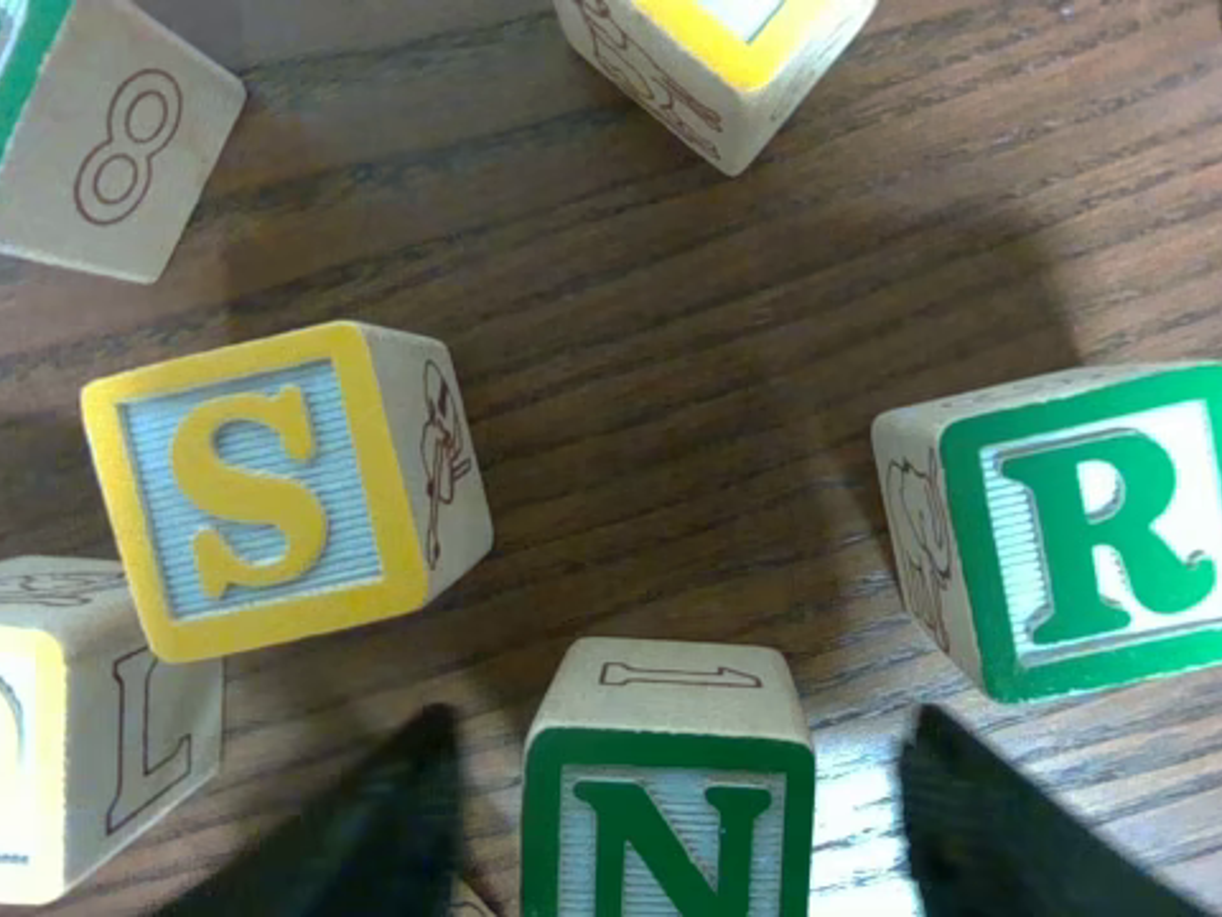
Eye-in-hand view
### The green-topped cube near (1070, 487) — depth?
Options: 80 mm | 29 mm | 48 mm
80 mm

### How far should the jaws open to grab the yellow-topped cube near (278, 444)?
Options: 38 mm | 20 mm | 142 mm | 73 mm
38 mm

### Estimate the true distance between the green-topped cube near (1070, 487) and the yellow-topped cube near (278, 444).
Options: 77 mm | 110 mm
77 mm

